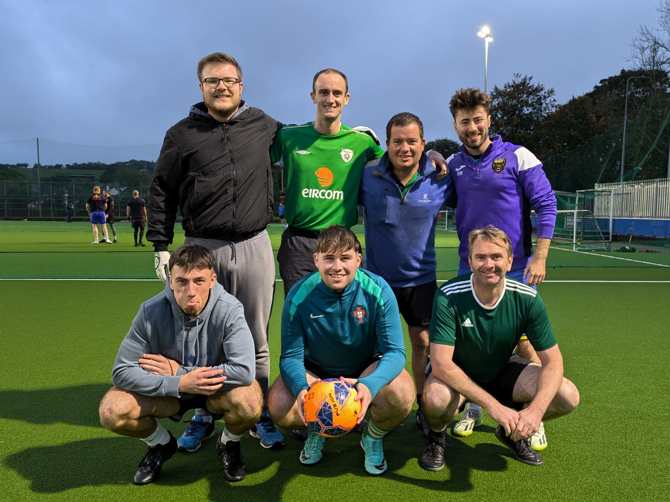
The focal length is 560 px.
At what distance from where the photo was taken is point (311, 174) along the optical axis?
3644 mm

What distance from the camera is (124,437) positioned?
11.3 ft

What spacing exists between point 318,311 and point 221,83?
1.52 meters

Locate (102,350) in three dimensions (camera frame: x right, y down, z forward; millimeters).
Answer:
(-2120, 916, 5201)

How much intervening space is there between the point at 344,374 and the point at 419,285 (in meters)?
0.79

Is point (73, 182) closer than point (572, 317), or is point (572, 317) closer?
point (572, 317)

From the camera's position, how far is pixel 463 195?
3.61 metres

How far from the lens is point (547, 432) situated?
3.37 meters

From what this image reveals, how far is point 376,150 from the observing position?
12.6 feet

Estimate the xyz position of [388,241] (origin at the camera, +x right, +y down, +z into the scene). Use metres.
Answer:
(0.34, -0.06, 3.54)

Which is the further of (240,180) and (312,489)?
(240,180)

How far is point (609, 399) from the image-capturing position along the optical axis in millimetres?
3808

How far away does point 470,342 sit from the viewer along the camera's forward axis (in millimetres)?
3037

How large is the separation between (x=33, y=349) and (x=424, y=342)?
372cm

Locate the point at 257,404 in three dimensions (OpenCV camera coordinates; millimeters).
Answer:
(-410, 823, 2995)

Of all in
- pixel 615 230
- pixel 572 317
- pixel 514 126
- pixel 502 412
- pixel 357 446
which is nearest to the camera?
pixel 502 412

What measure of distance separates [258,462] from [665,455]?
2236mm

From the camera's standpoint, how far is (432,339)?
120 inches

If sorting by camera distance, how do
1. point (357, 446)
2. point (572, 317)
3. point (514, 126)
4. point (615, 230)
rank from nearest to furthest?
point (357, 446) < point (572, 317) < point (615, 230) < point (514, 126)

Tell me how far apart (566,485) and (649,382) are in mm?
1908

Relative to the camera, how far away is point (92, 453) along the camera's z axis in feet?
10.4

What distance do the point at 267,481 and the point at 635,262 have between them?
12074mm

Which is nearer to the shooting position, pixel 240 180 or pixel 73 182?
pixel 240 180
